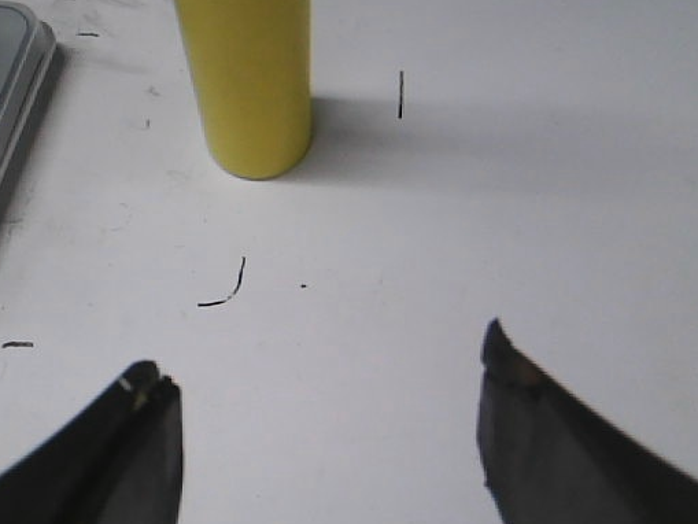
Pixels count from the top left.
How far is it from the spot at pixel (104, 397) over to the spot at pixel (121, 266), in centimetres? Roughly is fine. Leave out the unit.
28
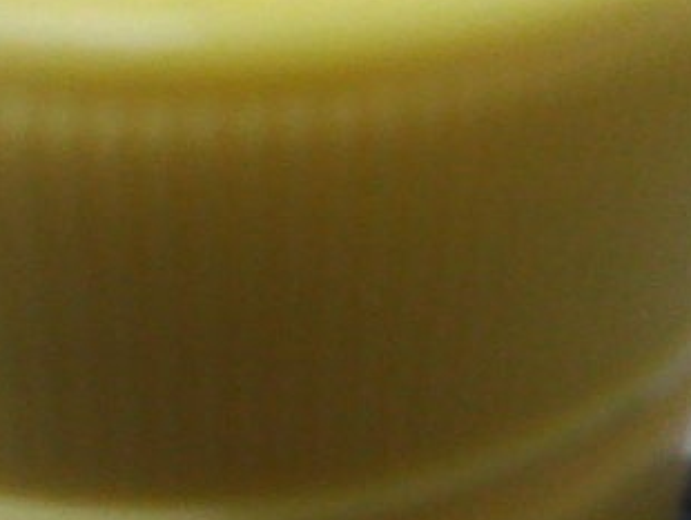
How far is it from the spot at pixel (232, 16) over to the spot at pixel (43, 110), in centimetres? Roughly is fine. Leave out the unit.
3
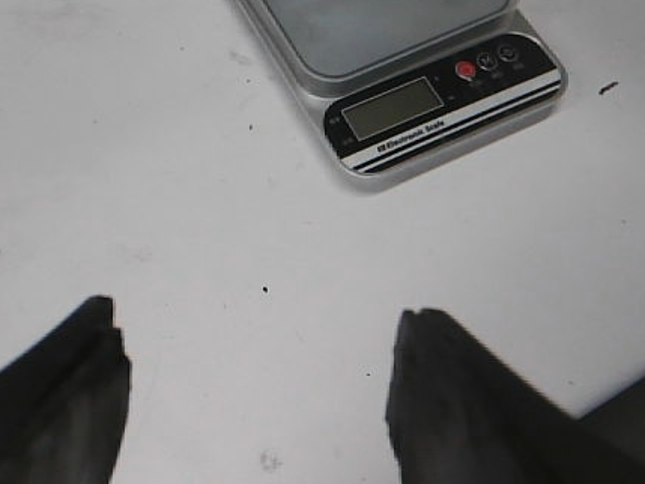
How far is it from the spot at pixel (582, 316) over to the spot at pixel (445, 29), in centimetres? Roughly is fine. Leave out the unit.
17
